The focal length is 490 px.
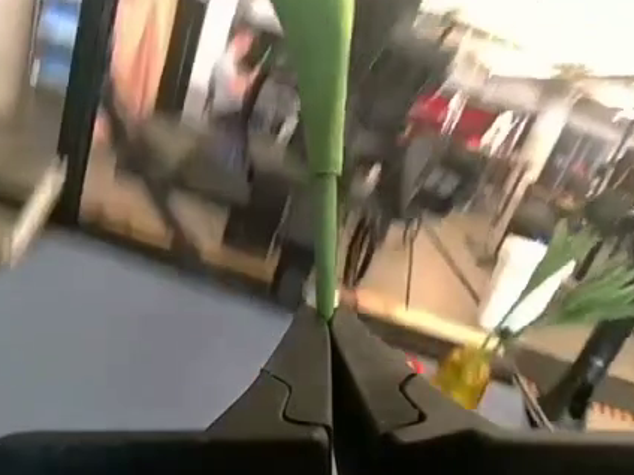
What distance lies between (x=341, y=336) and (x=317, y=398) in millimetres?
23

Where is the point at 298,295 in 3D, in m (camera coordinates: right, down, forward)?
(-0.030, 0.088, 0.734)

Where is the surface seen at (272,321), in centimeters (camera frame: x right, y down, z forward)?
(-6.7, 12.6, 71.9)

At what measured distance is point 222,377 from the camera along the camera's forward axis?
548 millimetres

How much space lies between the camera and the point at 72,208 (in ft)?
2.32

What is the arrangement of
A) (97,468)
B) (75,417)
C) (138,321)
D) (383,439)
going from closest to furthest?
(97,468) < (383,439) < (75,417) < (138,321)

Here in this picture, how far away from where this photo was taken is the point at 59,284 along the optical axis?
604 mm

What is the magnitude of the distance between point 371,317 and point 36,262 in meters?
0.52

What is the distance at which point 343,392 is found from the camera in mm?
82

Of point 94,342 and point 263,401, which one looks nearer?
point 263,401

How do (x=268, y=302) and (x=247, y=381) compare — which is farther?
(x=268, y=302)

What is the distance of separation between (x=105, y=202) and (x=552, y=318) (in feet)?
2.20

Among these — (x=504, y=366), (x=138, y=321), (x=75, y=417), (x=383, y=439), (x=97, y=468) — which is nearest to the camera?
(x=97, y=468)

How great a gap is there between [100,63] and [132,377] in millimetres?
421

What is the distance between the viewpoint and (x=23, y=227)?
63.7 centimetres

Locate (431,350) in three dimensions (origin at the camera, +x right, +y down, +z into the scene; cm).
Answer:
(18.2, 18.2, 78.8)

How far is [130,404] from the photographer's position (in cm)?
45.8

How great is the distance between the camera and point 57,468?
0.110 ft

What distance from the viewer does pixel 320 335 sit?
0.293ft

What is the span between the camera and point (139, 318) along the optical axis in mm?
598

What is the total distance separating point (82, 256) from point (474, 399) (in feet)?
1.88

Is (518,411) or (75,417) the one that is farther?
(518,411)

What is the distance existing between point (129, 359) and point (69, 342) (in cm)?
6.7
